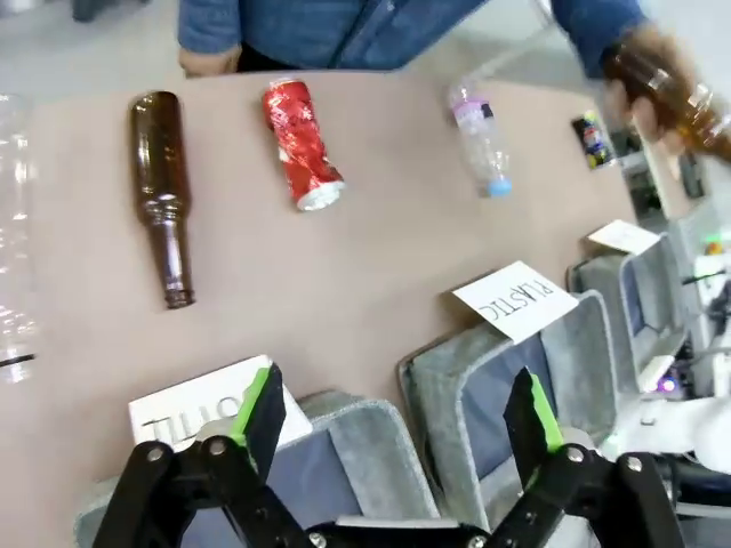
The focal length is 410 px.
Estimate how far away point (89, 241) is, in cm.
31.4
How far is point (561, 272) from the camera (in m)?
0.630
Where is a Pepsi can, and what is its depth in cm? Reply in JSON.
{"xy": [594, 139], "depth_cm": 73.4}
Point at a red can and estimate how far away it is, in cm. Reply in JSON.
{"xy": [300, 144], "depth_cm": 38.9}
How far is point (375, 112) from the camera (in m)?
0.503
